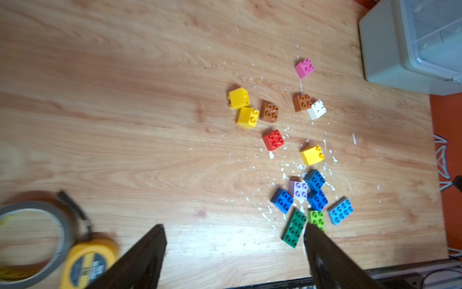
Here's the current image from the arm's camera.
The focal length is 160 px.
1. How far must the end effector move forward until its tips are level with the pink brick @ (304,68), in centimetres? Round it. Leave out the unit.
34
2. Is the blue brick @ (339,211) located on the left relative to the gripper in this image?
no
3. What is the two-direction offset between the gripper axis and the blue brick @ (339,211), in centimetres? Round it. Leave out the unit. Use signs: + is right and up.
24, -21
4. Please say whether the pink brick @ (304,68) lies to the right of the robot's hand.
yes
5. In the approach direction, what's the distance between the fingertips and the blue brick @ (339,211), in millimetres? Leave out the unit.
197
